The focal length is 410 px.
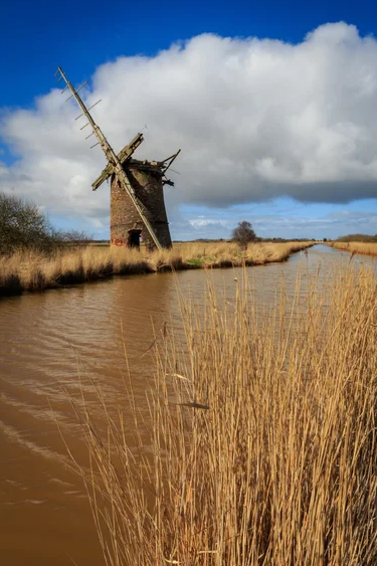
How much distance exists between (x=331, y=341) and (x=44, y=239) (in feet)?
55.8

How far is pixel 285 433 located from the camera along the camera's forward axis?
1717 millimetres

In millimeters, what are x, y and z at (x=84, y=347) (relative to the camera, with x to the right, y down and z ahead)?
(-1502, 932, 5901)

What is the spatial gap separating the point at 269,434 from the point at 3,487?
1.89 meters

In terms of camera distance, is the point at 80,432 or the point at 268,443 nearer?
the point at 268,443

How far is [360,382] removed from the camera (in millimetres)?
2320

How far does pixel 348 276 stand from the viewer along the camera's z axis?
3309mm

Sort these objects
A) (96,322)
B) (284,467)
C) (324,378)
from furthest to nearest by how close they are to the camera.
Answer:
1. (96,322)
2. (324,378)
3. (284,467)

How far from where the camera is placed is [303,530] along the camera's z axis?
4.59 ft

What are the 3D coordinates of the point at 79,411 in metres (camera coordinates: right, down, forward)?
(-0.99, 1.17, 3.71)

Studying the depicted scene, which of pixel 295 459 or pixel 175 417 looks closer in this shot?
pixel 295 459

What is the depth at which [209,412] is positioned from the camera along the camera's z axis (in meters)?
1.86

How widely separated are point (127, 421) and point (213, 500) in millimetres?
2009

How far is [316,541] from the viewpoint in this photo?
4.53ft

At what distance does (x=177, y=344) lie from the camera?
19.2ft

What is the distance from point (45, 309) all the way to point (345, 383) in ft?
27.1

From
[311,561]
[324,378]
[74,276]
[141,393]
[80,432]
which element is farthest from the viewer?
[74,276]

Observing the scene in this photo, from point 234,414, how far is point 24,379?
351cm

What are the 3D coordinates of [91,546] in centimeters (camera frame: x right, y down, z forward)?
(-52, 141, 218)

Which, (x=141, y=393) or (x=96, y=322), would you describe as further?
(x=96, y=322)

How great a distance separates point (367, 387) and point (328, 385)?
1.02 ft

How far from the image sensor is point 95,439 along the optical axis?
6.00ft

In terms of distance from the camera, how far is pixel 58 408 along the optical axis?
12.5ft
